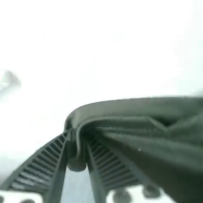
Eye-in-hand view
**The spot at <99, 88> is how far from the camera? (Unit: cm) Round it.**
51 centimeters

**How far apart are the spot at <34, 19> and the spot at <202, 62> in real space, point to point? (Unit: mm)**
408 millimeters

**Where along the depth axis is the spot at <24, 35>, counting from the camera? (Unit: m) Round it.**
0.47 meters

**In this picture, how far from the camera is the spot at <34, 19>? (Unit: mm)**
450 millimeters

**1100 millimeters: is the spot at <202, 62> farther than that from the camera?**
Nope

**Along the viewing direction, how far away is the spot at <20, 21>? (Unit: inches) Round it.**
18 inches

